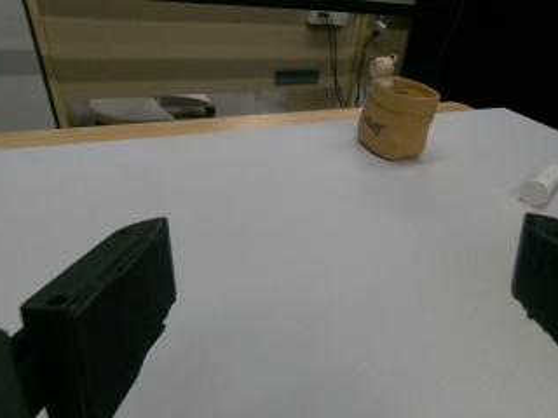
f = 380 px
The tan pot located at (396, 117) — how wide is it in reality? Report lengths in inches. About 2.9 inches.
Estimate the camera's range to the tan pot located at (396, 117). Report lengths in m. About 0.412 metres.
